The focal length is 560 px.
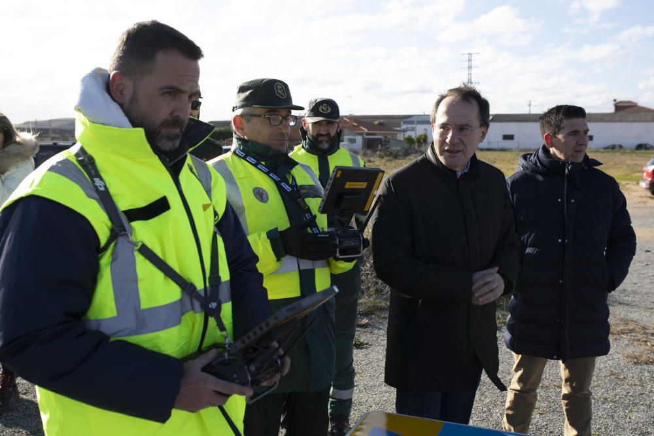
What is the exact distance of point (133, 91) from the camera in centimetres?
184

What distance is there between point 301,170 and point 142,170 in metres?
1.62

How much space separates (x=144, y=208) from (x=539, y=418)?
383 centimetres

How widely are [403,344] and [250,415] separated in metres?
0.93

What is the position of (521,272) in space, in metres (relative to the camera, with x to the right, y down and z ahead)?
(1.33, 0.37, 3.82)

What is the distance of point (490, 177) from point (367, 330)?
331 cm

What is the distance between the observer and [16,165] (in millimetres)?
4457

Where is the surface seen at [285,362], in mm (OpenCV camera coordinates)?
(-149, 519, 2002)

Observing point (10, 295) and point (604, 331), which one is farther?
point (604, 331)

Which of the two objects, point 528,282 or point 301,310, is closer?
point 301,310

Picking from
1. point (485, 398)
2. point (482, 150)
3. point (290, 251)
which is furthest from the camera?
point (482, 150)

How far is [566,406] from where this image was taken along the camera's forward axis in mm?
3814

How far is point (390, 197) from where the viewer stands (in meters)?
3.17

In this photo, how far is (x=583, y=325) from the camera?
3.71m

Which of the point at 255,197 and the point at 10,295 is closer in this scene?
the point at 10,295

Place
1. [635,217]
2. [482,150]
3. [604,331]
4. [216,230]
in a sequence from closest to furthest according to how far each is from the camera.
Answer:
[216,230] → [604,331] → [635,217] → [482,150]

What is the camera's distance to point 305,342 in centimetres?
295

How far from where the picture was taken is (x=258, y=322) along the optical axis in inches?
83.8

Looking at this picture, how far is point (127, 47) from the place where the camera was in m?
1.83

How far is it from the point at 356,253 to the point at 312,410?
2.89 ft

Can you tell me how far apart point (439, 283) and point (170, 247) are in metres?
1.65

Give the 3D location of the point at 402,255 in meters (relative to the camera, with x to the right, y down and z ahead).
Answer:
(0.42, 0.21, 3.08)

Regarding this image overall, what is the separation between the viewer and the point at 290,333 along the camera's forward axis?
6.30 feet
